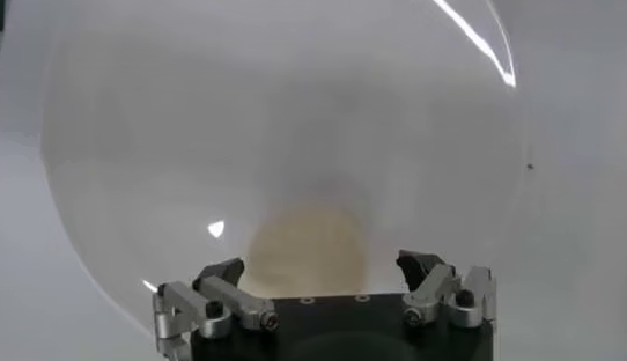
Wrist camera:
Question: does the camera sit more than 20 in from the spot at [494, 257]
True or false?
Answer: false

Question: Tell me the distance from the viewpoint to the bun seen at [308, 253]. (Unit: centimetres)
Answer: about 26.2 cm

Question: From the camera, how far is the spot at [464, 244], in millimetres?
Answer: about 283 mm

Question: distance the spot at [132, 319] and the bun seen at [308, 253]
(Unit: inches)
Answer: about 5.0 in

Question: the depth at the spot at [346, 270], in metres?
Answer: about 0.266 m

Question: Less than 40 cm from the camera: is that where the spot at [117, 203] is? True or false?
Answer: true

